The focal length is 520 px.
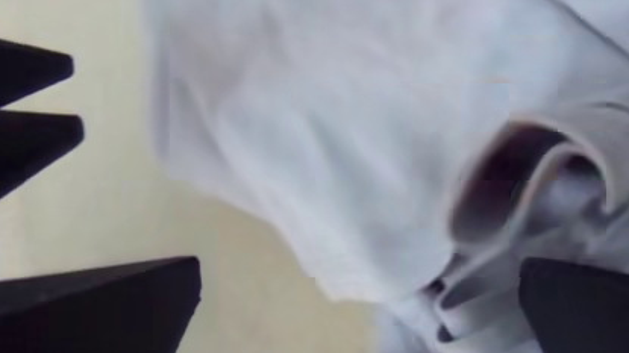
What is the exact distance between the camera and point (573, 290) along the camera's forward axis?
8.0 cm

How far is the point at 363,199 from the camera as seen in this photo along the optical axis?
0.144 m

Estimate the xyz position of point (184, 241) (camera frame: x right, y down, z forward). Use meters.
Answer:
(-0.089, 0.045, 0.347)

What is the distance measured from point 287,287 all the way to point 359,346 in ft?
0.177

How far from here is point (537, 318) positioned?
9.5 centimetres

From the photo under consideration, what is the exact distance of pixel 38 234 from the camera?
53.9 centimetres

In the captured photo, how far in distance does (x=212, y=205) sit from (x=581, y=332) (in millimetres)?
266

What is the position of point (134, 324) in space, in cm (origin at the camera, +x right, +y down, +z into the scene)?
(-3.1, 2.5, 8.3)

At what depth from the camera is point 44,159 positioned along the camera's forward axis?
7.15 inches

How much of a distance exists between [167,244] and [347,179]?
0.248 m

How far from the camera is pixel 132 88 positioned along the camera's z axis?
14.17 inches

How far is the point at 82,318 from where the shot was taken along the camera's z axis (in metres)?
0.069

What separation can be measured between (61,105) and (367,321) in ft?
1.171

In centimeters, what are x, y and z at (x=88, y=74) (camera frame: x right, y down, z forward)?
(-19.2, -8.2, 40.6)

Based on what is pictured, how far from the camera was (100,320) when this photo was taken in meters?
0.074

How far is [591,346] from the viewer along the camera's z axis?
0.074m

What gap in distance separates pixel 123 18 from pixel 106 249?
0.194 meters
